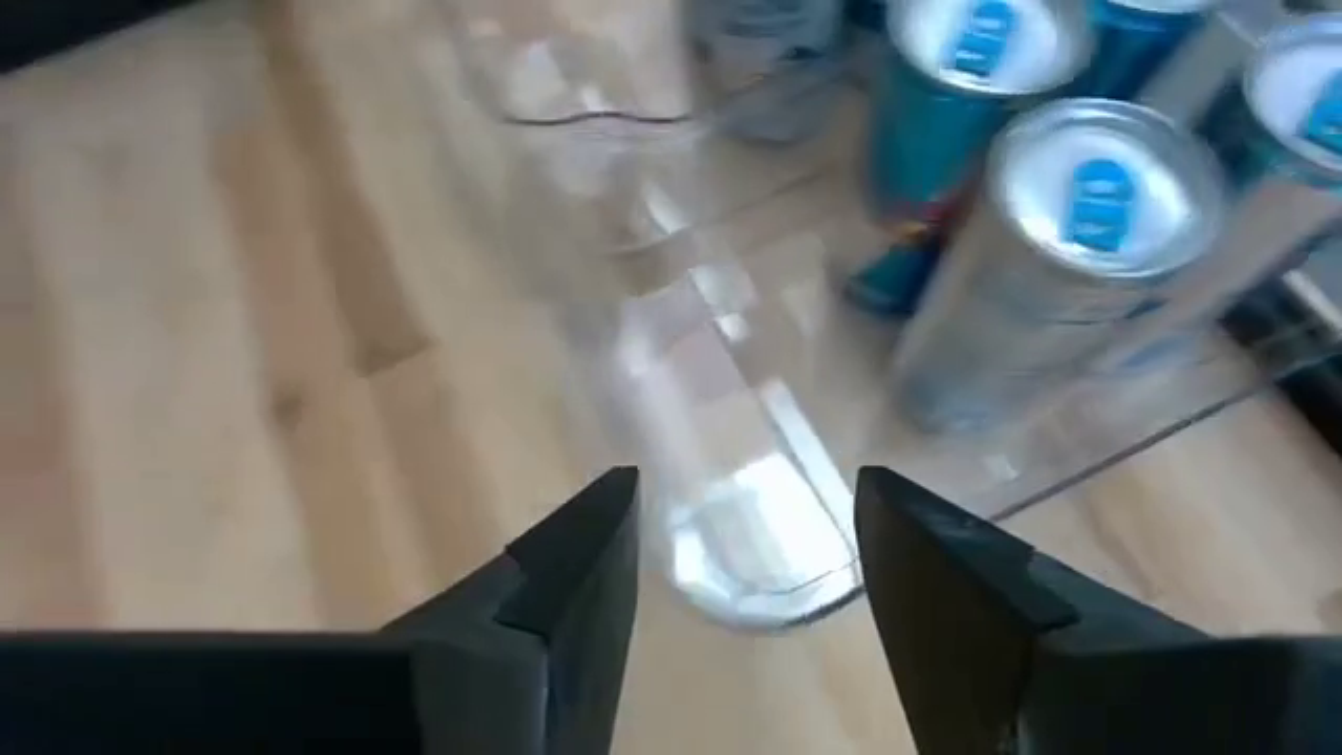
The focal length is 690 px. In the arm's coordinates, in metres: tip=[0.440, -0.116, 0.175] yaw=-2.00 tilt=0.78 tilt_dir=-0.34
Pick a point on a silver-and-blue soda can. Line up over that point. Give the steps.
Silver-and-blue soda can: at (1269, 128)
Where the gripper would land: (748, 603)
Offset right in the picture ≈ 0.134 m
Offset up in the picture ≈ 0.100 m
Picture right, in the arm's axes = (cos(yaw), sin(yaw)) = (cos(-2.00), sin(-2.00)) = (-0.416, -0.909)
Picture up, in the arm's axes = (-sin(yaw), cos(yaw)) = (0.909, -0.416)
Move = offset right × picture right + offset up × picture up = 0.134 × (-0.416, -0.909) + 0.100 × (0.909, -0.416) = (0.035, -0.163) m
New position = tip + move = (0.440, -0.116) + (0.035, -0.163) = (0.475, -0.279) m
Length of the move = √(0.035² + (-0.163)²) = 0.167 m
Lined up already (within 0.02 m)? 0.167 ≥ 0.02, so no
